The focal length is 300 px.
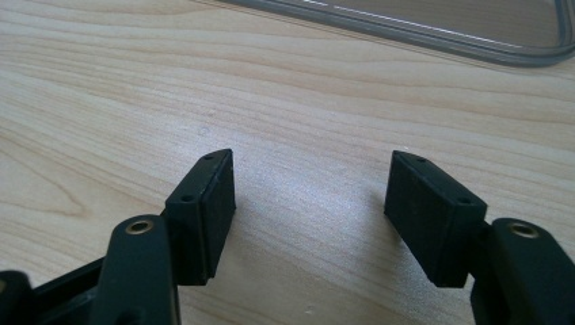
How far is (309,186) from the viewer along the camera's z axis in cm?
11.9

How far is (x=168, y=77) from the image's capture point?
0.144m

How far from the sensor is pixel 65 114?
0.133 meters

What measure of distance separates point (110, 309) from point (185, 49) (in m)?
0.140

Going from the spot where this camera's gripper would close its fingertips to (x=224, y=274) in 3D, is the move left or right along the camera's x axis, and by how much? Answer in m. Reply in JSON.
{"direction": "left", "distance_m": 0.030}

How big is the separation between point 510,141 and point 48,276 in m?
0.191

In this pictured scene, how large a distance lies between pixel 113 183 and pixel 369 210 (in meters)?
0.102

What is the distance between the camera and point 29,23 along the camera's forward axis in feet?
0.527

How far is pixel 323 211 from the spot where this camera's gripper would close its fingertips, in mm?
14

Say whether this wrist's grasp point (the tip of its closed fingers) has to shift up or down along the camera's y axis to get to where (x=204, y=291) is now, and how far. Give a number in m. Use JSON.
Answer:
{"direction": "down", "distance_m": 0.037}

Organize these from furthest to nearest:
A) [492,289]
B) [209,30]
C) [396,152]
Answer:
[209,30]
[396,152]
[492,289]

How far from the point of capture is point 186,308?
3.76 inches

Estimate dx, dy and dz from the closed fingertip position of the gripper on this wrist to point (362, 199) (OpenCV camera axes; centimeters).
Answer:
(2.1, 0.8, 0.4)

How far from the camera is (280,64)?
0.493 ft

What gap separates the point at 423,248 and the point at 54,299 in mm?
84

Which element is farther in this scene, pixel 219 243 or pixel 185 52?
pixel 185 52

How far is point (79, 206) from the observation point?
0.367ft

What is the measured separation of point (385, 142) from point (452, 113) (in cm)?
3.9

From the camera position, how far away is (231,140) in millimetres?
128

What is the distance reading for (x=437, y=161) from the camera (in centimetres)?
12.6

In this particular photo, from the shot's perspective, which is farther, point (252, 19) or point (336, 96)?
point (252, 19)

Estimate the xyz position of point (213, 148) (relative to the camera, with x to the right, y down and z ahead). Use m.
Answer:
(-0.031, -0.006, 0.126)

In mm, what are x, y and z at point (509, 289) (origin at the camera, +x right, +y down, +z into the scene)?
(40, 23, 53)

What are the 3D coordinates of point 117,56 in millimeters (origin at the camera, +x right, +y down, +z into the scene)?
(-87, -55, 150)

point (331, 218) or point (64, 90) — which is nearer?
point (331, 218)

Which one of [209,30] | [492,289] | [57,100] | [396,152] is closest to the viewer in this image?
[492,289]
